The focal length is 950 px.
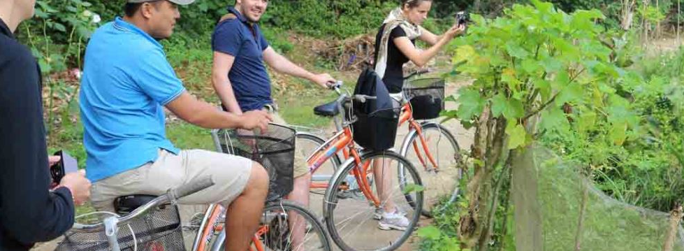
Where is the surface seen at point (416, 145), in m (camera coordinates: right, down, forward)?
(0.51, 0.14, 6.48)

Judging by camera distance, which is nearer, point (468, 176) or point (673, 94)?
point (468, 176)

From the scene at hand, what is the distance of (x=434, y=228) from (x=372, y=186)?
1.81 meters

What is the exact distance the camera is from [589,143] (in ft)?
18.5

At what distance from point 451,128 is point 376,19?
28.9 feet

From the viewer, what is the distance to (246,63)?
17.1 ft

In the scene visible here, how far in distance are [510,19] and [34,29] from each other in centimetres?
995

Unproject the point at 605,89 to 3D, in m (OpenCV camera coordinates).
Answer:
(1.01, -0.14, 3.61)

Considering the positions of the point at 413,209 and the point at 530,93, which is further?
the point at 413,209

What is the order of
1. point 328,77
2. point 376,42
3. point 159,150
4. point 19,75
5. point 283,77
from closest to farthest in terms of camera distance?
point 19,75 → point 159,150 → point 328,77 → point 376,42 → point 283,77

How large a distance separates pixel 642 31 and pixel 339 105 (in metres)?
6.05

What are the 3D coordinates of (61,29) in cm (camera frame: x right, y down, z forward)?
(-263, -90, 899)

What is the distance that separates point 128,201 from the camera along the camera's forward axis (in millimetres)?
3616

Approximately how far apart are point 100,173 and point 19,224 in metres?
1.42

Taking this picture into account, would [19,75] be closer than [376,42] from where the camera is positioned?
Yes

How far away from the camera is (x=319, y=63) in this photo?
52.1 feet

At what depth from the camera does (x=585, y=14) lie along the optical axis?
3504 millimetres

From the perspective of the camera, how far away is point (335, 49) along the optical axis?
16.3m

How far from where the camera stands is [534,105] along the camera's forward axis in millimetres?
3818

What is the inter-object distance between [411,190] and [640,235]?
149 cm

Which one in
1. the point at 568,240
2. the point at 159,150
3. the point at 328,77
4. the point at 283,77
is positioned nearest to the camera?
the point at 568,240

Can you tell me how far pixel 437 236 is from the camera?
3.93 metres

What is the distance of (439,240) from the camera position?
459 centimetres
